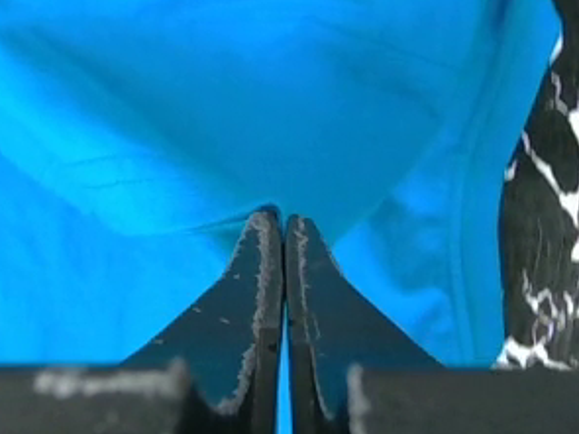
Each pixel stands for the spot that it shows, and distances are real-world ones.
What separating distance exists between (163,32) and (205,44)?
0.020m

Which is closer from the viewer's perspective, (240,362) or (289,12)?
(240,362)

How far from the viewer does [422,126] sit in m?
0.315

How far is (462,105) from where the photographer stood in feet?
1.040

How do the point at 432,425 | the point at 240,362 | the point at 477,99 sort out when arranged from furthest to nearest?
the point at 477,99, the point at 240,362, the point at 432,425

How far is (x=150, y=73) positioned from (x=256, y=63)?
0.045m

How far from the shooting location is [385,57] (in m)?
0.316

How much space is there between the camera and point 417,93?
1.034 feet

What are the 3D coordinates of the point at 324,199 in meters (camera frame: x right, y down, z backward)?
(0.014, -0.007, -0.303)

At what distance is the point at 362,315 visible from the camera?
3.82 inches

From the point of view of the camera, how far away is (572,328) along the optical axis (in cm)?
32.5

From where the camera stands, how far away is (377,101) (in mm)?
316

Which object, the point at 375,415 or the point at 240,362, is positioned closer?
the point at 375,415

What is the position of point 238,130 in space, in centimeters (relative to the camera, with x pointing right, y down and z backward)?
(-2.1, -3.5, -31.1)

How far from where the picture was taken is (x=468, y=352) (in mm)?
321

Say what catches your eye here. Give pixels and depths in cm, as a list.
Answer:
- blue shirt [383, 26]: 31.5 cm

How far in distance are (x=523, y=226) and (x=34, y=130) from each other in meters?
0.201
